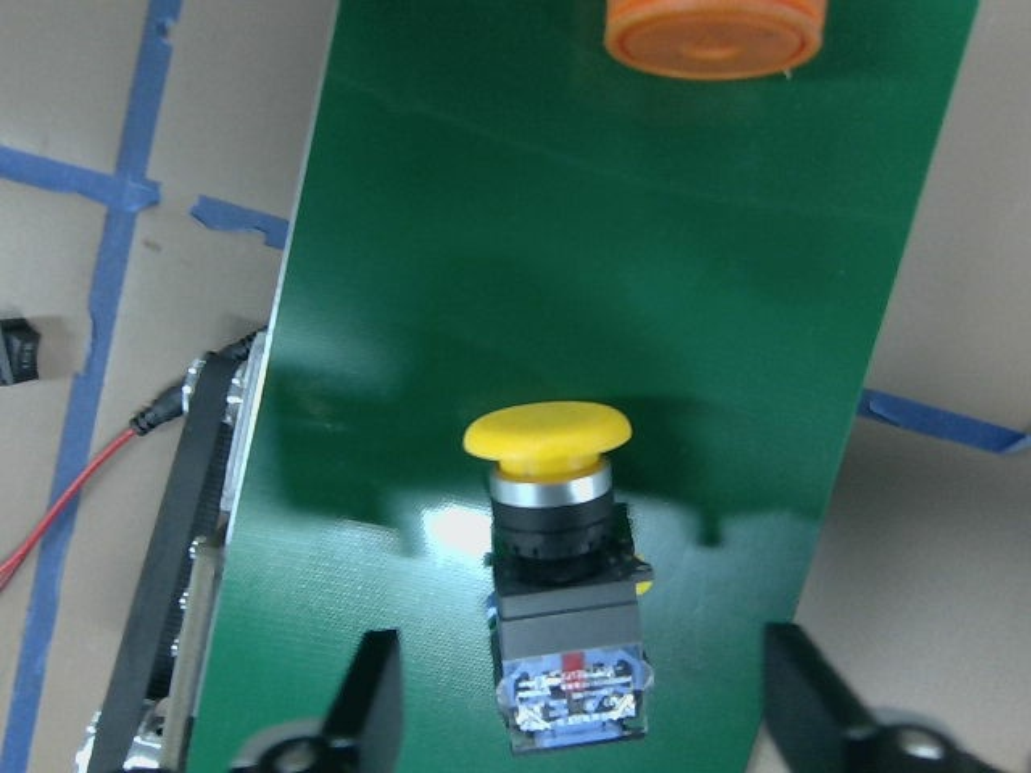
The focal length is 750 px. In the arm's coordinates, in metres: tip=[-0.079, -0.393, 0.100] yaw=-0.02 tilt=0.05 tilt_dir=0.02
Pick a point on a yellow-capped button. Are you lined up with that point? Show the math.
Yellow-capped button: at (538, 442)
Going straight down, the gripper lands at: (577, 657)
Offset right in the image ≈ -0.007 m
Offset up in the image ≈ 0.046 m
Image right, in the arm's axes = (cos(yaw), sin(yaw)) = (cos(-0.02), sin(-0.02)) = (1.000, -0.020)
Image up, in the arm's axes = (-sin(yaw), cos(yaw)) = (0.020, 1.000)
Move = offset right * image right + offset up * image up = -0.007 * (1.000, -0.020) + 0.046 * (0.020, 1.000) = (-0.006, 0.046) m
Goal = tip + move = (-0.079, -0.393) + (-0.006, 0.046) = (-0.085, -0.347) m
Distance to move = sqrt((-0.006)^2 + 0.046^2) = 0.046 m
Lined up (within 0.02 m)? 0.046 >= 0.02, so no
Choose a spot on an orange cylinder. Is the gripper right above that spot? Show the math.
Orange cylinder: at (674, 39)
Going straight down, the gripper lands at: (577, 657)
Offset right in the image ≈ 0.023 m
Offset up in the image ≈ 0.131 m
Image right, in the arm's axes = (cos(yaw), sin(yaw)) = (cos(-0.02), sin(-0.02)) = (1.000, -0.020)
Image up, in the arm's axes = (-sin(yaw), cos(yaw)) = (0.020, 1.000)
Move = offset right * image right + offset up * image up = 0.023 * (1.000, -0.020) + 0.131 * (0.020, 1.000) = (0.026, 0.131) m
Goal = tip + move = (-0.079, -0.393) + (0.026, 0.131) = (-0.053, -0.262) m
Distance to move = sqrt(0.026^2 + 0.131^2) = 0.134 m
Lined up (within 0.02 m)? 0.134 >= 0.02, so no
